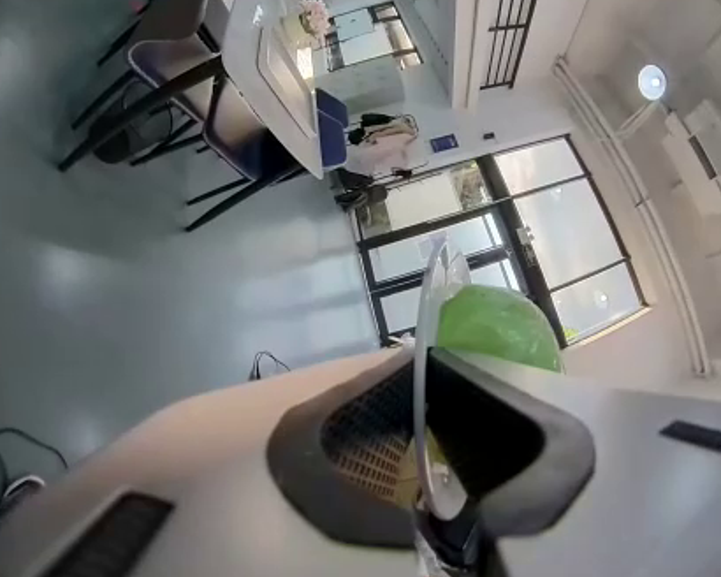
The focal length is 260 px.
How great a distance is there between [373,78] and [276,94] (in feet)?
14.823

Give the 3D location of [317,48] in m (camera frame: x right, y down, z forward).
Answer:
(-1.242, -5.106, 4.434)

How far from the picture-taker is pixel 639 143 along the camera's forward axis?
254.8cm

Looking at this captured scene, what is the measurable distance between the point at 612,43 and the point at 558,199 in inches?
128.24

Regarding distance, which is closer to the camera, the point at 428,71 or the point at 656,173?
the point at 656,173

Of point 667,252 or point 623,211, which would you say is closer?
point 667,252

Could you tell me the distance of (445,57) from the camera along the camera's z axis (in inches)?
123.64

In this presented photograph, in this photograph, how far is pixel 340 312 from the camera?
119.11 inches

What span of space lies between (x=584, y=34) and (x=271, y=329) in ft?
19.947

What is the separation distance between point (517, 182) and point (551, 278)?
176.4cm

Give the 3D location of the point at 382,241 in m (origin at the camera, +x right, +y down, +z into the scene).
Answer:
(0.349, -0.759, 4.353)

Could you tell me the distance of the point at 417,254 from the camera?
13.916 feet

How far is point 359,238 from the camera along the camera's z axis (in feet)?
14.529

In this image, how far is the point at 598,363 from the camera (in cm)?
320.4

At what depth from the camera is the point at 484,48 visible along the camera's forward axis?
2530mm

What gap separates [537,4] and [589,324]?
5199 mm

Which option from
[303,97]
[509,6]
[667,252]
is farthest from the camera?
[667,252]

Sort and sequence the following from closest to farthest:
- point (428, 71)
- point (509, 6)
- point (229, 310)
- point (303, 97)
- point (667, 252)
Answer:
point (303, 97)
point (229, 310)
point (509, 6)
point (667, 252)
point (428, 71)

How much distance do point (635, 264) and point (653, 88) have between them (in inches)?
115.72

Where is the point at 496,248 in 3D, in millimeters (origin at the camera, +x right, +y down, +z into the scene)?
(2179, -576, 3890)

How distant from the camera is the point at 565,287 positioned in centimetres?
356.0

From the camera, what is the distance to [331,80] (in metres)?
4.055

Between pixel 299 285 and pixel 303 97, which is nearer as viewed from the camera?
pixel 303 97
